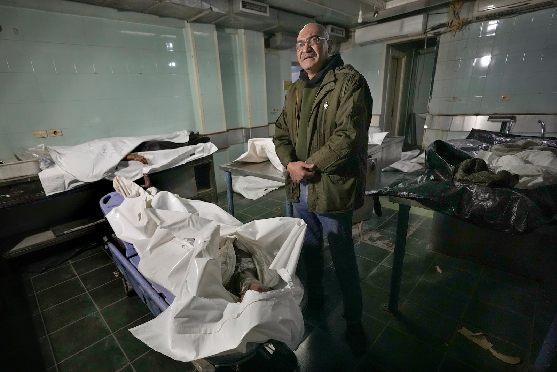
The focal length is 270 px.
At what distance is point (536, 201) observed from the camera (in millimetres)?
1272

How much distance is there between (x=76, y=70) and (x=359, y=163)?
319 cm

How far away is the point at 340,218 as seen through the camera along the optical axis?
4.90ft

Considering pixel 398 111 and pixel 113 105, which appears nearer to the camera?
pixel 113 105

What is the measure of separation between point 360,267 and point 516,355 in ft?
3.45

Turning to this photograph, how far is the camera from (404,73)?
5930 mm

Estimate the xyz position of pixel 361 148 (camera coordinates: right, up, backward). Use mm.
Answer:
(446, 201, -1440)

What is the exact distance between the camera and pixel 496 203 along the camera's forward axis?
1.31m

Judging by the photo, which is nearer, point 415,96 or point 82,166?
point 82,166

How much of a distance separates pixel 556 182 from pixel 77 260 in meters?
3.68

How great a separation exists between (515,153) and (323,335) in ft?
6.11

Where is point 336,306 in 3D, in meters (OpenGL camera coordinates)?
(0.41, -0.84, -1.89)

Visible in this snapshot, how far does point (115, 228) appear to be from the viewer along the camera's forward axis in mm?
1685

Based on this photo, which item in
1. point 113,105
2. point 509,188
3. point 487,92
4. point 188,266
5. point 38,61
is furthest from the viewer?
point 487,92

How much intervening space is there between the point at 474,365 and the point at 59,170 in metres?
3.44

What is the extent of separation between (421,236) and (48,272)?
3.60m

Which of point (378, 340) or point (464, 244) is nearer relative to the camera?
point (378, 340)

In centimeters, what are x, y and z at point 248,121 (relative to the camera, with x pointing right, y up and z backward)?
(-51, 109, -451)

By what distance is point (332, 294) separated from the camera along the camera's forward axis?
2.01 metres

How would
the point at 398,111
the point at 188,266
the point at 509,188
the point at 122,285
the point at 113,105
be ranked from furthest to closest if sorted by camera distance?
the point at 398,111 → the point at 113,105 → the point at 122,285 → the point at 509,188 → the point at 188,266

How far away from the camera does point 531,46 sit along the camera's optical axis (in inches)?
143

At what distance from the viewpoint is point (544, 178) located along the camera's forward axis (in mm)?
1425

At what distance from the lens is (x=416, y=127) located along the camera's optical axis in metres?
6.62
